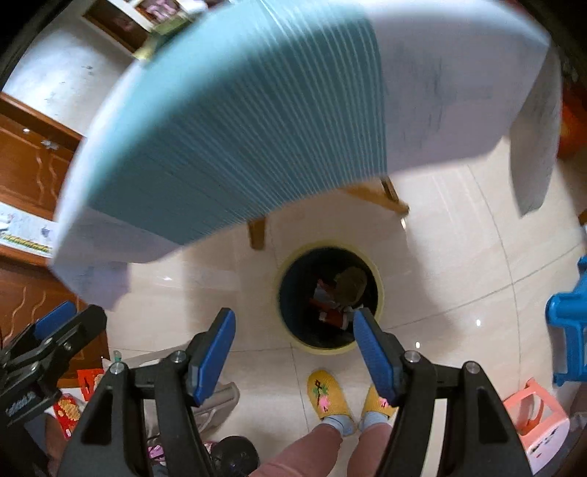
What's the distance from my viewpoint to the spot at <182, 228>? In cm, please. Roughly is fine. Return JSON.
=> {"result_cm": 20}
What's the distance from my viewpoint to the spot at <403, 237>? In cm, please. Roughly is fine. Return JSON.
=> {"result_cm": 63}
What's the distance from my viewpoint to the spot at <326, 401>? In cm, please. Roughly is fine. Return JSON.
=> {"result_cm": 55}
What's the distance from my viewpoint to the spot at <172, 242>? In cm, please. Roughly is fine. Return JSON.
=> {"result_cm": 22}
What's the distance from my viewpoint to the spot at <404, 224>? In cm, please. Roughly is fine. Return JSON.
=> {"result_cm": 63}
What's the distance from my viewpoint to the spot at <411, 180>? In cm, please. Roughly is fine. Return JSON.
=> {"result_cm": 65}
